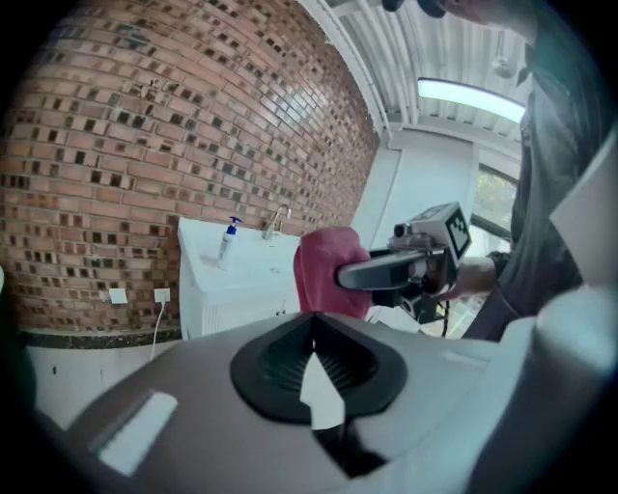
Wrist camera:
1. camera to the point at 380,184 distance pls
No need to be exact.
approx. 74 inches
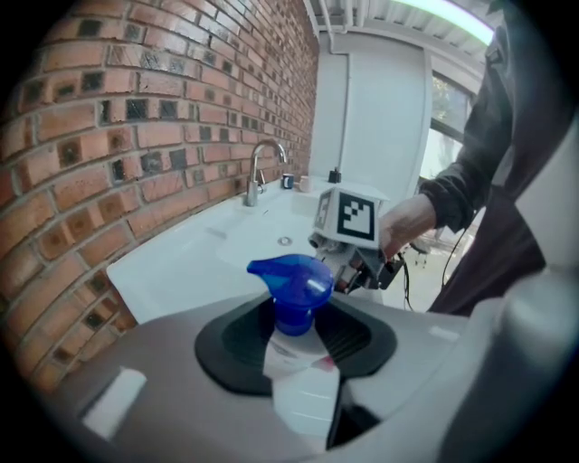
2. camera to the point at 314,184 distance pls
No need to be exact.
approx. 44 inches
